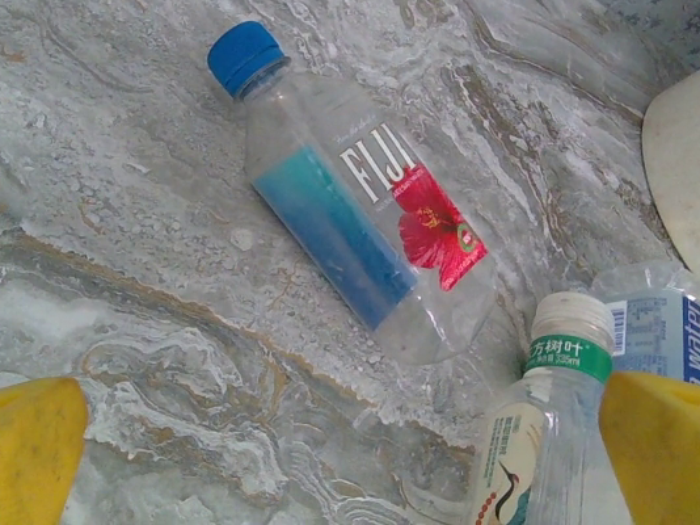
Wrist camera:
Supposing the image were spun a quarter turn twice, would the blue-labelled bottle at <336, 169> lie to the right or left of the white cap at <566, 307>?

right

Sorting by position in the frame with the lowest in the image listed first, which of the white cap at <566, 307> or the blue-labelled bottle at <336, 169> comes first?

the white cap

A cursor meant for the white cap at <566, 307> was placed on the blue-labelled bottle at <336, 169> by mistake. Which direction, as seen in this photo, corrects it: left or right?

right

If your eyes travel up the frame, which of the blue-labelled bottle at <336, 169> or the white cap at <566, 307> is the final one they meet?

the blue-labelled bottle

